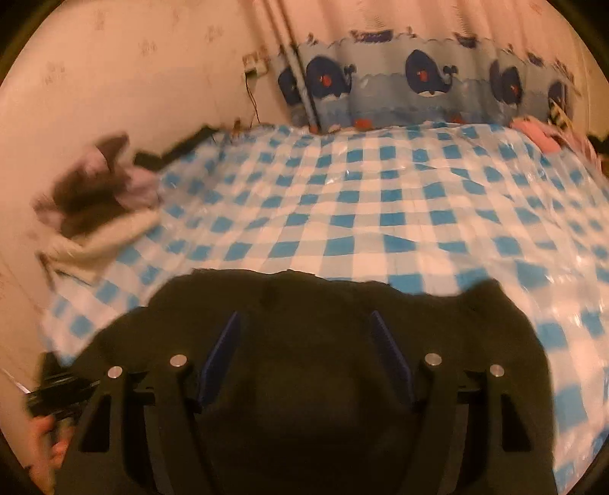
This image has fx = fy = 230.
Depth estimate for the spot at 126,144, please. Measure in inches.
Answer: 19.8 inches
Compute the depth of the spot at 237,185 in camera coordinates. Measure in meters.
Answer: 0.750 meters
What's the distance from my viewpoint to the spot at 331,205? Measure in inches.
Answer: 22.8 inches
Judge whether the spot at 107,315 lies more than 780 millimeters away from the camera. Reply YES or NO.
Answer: NO
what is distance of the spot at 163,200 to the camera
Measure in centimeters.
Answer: 63.0 centimeters
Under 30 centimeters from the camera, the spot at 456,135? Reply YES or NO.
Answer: NO
